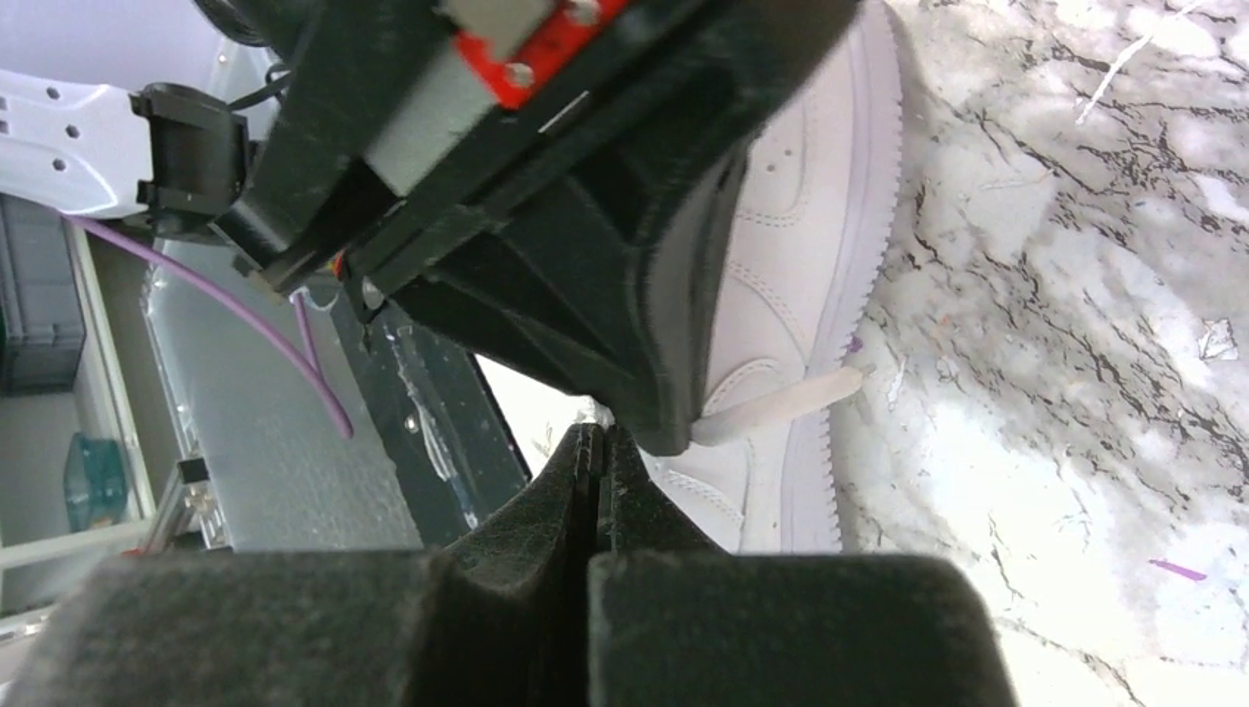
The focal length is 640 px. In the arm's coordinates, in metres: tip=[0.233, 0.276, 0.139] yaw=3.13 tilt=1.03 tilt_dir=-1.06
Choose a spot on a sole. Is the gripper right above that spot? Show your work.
Sole: pixel (878, 58)
Going straight down, the gripper lands at: (828, 396)
Offset right in the picture ≈ 0.033 m
Offset up in the picture ≈ 0.106 m
Picture right, in the arm's axes = (cos(yaw), sin(yaw)) = (cos(3.13), sin(3.13)) = (-1.000, 0.012)
Picture up, in the arm's axes = (-sin(yaw), cos(yaw)) = (-0.012, -1.000)
Move = offset right × picture right + offset up × picture up = 0.033 × (-1.000, 0.012) + 0.106 × (-0.012, -1.000) = (-0.034, -0.106) m
Goal = tip + move = (0.233, 0.276) + (-0.034, -0.106) = (0.199, 0.170) m
Length of the move = √((-0.034)² + (-0.106)²) = 0.111 m
Lined up (within 0.02 m)? 0.111 ≥ 0.02, so no
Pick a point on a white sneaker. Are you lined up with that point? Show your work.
White sneaker: pixel (809, 317)
Going straight down, the gripper lands at: (828, 396)
Offset right in the picture ≈ 0.021 m (measured parallel to the ground, though from here the point appears left of the landing spot)
Offset up in the picture ≈ 0.029 m
Picture right, in the arm's axes = (cos(yaw), sin(yaw)) = (cos(3.13), sin(3.13)) = (-1.000, 0.012)
Picture up, in the arm's axes = (-sin(yaw), cos(yaw)) = (-0.012, -1.000)
Move = offset right × picture right + offset up × picture up = 0.021 × (-1.000, 0.012) + 0.029 × (-0.012, -1.000) = (-0.021, -0.029) m
Goal = tip + move = (0.233, 0.276) + (-0.021, -0.029) = (0.212, 0.247) m
Length of the move = √((-0.021)² + (-0.029)²) = 0.036 m
Lined up (within 0.02 m)? 0.036 ≥ 0.02, so no
